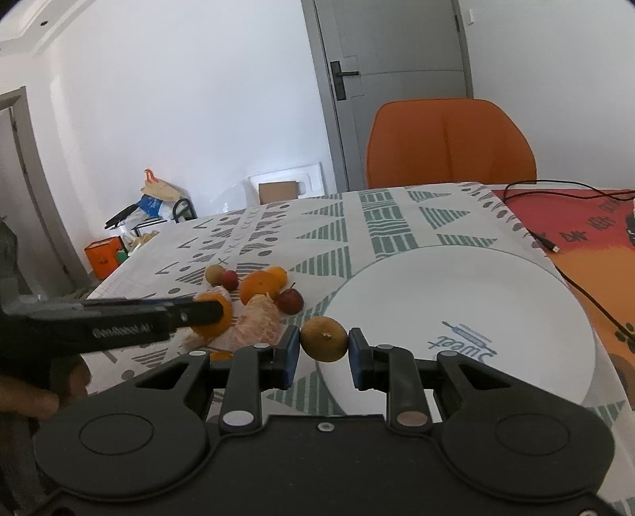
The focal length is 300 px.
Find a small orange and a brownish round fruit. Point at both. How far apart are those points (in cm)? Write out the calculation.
Small orange: pixel (258, 282), depth ≈ 29.0 cm
Brownish round fruit: pixel (322, 335), depth ≈ 12.3 cm
Gap across the image ≈ 6.6 cm
Depth gap = 29.0 - 12.3 = 16.7 cm
Straight-line distance = sqrt(gap across the image^2 + depth gap^2) = sqrt(6.6^2 + 16.7^2) = 18.0 cm
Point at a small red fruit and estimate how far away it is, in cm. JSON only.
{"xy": [228, 278], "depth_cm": 33.8}
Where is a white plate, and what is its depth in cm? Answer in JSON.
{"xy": [488, 305], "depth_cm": 23.0}
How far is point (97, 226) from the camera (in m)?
2.033
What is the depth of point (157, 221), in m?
1.758
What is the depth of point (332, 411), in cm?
18.8
